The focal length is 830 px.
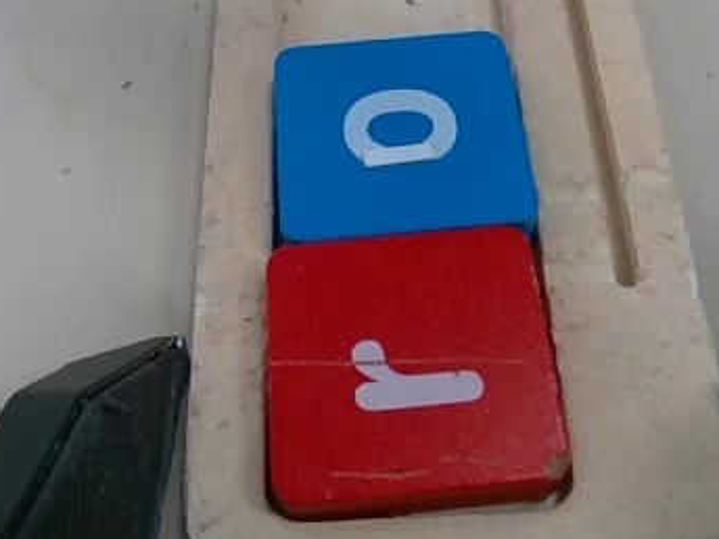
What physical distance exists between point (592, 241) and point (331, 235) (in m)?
0.031

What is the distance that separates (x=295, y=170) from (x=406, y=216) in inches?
0.58

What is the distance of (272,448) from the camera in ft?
0.273

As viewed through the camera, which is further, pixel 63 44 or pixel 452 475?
pixel 63 44

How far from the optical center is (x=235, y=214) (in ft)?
0.341

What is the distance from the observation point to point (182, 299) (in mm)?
105

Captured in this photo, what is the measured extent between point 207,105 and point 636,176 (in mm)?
60

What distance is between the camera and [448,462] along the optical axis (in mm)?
81

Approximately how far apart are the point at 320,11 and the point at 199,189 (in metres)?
0.034

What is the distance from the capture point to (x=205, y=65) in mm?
123

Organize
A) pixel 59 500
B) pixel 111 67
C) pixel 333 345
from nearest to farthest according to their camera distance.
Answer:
pixel 59 500 → pixel 333 345 → pixel 111 67

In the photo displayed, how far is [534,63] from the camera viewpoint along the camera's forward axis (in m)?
0.111

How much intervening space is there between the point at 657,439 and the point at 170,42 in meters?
0.089

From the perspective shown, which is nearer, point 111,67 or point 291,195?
point 291,195

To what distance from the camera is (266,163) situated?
0.353 feet

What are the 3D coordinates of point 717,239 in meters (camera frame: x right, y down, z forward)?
(0.046, -0.004, 0.103)

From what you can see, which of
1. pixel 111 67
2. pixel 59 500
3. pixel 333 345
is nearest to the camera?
pixel 59 500

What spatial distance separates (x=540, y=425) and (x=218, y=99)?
0.062m

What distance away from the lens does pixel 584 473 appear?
0.085 meters

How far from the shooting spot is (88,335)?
10.4cm

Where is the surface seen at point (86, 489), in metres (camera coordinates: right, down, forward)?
(-0.024, 0.019, 0.073)

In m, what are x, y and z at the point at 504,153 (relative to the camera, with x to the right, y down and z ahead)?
(0.017, -0.014, 0.097)
